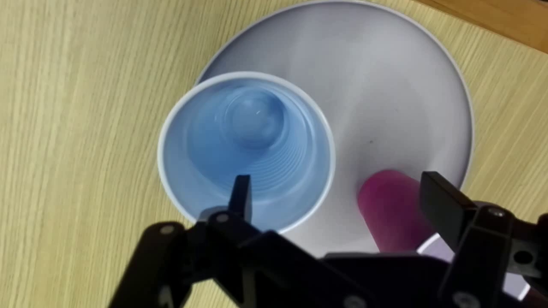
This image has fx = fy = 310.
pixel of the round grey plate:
385,84
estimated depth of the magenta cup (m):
0.24
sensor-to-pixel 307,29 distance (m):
0.26
